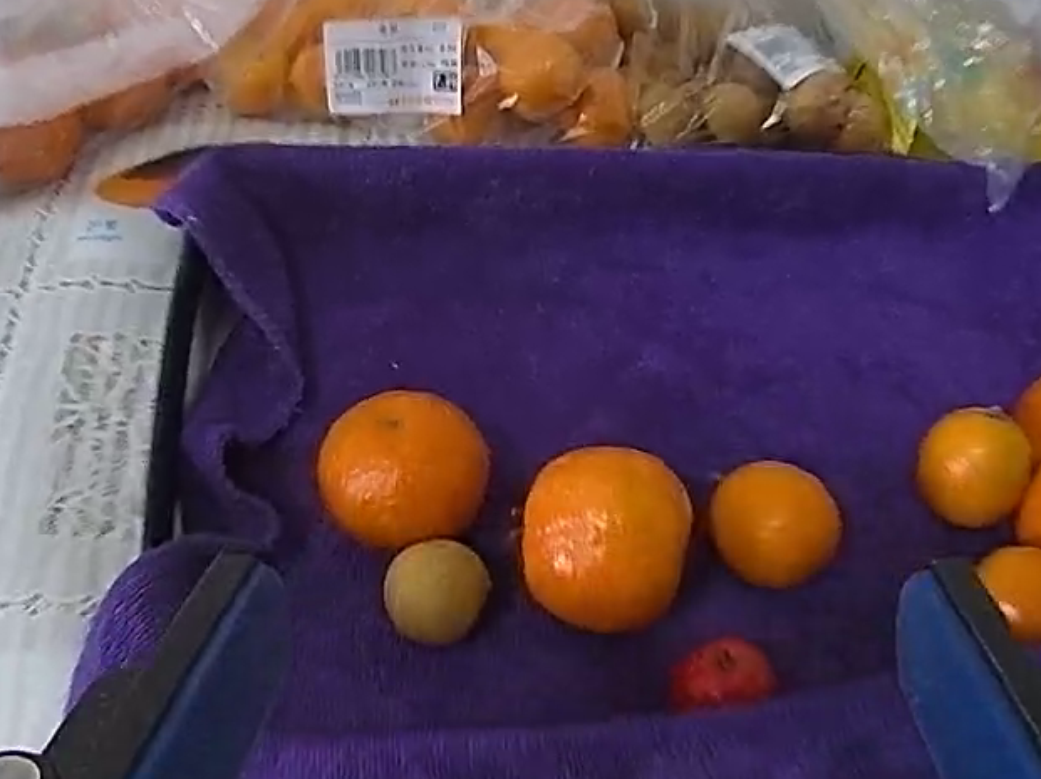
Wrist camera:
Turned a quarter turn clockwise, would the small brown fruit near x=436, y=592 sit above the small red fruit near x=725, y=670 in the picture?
yes
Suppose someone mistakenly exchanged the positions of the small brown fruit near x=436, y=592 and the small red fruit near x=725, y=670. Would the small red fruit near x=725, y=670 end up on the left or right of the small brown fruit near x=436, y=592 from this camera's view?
left
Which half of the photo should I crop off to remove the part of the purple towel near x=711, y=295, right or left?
right
